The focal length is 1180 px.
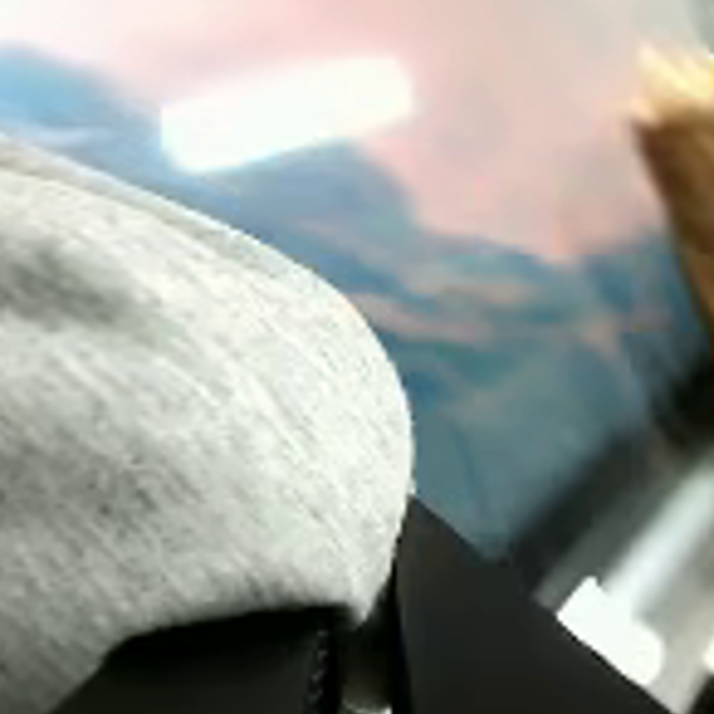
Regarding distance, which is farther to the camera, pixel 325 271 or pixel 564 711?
pixel 325 271

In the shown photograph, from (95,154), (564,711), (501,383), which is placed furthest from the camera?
(501,383)

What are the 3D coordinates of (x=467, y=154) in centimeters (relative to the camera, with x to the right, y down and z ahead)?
(7.0, -13.0, 75.1)

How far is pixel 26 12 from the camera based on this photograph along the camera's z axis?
0.502m

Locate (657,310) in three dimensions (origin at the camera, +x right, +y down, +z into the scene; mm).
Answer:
(238, -37, 928)

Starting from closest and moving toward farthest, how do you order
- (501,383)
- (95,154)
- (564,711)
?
(564,711) < (95,154) < (501,383)

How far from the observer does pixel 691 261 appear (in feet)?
3.112

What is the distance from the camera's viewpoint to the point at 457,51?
30.15 inches

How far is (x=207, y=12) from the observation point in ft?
1.936

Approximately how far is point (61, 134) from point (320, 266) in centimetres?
16.6

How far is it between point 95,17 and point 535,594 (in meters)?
0.429

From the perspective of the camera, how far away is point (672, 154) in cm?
91.1

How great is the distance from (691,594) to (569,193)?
31.2 centimetres

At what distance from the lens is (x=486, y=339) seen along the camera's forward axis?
73.2cm

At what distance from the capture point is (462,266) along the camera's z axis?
2.378ft

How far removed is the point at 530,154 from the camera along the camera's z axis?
0.815 meters

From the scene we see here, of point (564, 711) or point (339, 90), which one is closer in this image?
point (564, 711)

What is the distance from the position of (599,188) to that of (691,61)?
206mm

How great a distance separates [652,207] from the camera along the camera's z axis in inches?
37.65

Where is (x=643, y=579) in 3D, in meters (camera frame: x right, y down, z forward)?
(0.200, 0.156, 0.821)

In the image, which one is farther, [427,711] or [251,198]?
[251,198]

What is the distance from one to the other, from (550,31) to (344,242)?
327mm

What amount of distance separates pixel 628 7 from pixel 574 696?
3.158 ft
